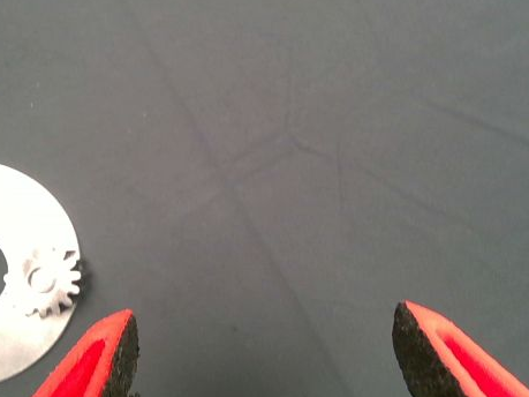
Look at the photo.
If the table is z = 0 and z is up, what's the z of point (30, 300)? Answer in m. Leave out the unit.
0.020
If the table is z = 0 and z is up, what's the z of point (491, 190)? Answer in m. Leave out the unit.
0.000
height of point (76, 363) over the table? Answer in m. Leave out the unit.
0.215
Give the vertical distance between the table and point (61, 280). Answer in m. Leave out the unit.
0.025
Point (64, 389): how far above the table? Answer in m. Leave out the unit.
0.220
